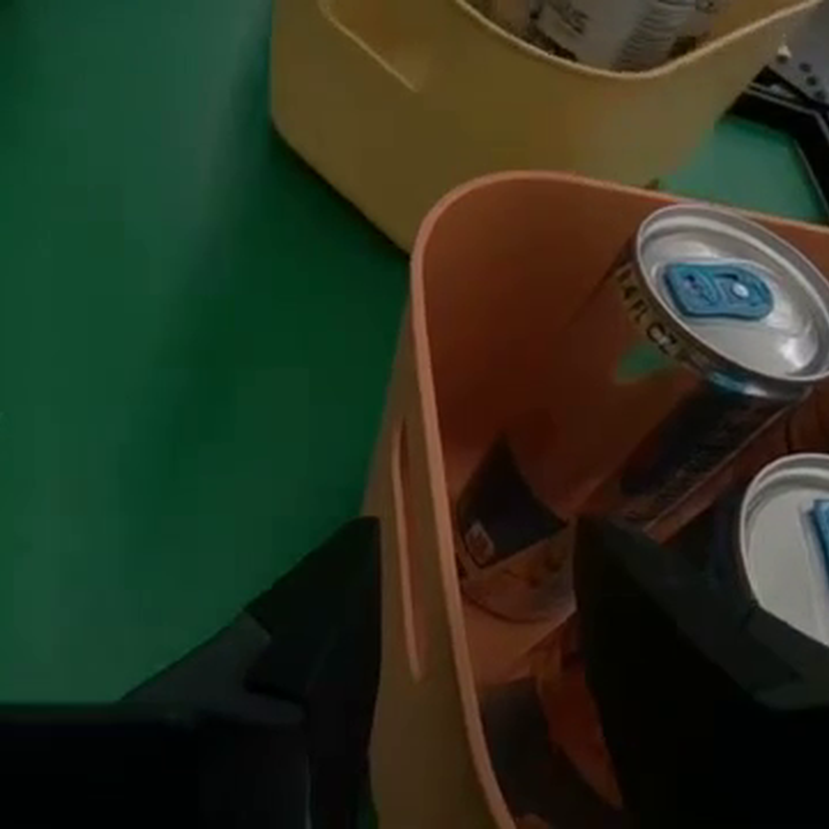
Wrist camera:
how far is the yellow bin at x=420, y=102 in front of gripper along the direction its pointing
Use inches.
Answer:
7.9
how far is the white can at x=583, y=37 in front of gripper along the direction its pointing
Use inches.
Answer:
8.6
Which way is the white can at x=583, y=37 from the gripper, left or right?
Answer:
right
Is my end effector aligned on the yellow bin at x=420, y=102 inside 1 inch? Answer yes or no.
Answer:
no
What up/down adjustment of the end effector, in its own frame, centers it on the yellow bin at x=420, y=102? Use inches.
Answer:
up: 2.7
